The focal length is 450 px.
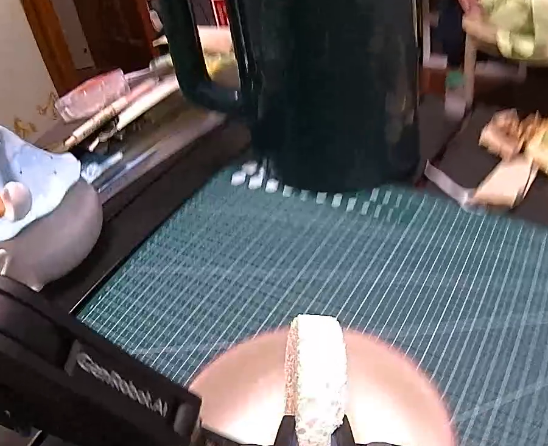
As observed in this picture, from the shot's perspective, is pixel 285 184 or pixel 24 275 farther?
pixel 285 184

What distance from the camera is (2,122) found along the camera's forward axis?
1.537m

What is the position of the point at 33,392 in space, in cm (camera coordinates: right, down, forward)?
(-7.0, 4.4, 10.9)

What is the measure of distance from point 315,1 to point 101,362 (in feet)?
0.878

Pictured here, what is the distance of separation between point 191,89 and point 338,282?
0.213 m

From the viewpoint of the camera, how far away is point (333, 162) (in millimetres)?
358

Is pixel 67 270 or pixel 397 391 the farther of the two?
pixel 67 270

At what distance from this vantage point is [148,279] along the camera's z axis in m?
0.337

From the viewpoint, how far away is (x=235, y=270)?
326 millimetres

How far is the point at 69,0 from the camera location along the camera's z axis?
2505 millimetres

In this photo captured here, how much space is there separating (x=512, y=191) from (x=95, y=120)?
15.46 inches

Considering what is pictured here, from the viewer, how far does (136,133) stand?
456mm

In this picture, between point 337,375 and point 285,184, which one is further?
point 285,184

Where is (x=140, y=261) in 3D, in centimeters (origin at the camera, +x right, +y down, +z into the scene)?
(-10.8, 2.8, 35.5)

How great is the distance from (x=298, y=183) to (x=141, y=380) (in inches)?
10.79

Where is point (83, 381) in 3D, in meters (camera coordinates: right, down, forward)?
(-0.053, 0.040, 0.110)

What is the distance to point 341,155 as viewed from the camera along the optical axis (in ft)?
1.157

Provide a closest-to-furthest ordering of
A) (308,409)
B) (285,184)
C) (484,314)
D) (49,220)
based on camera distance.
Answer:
(308,409) → (484,314) → (49,220) → (285,184)

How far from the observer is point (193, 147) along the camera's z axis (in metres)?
0.490

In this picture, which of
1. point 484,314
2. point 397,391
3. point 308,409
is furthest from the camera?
point 484,314

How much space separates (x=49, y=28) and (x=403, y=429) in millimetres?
1954

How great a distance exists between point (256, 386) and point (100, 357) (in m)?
0.088

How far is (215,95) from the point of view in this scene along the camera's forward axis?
15.17 inches
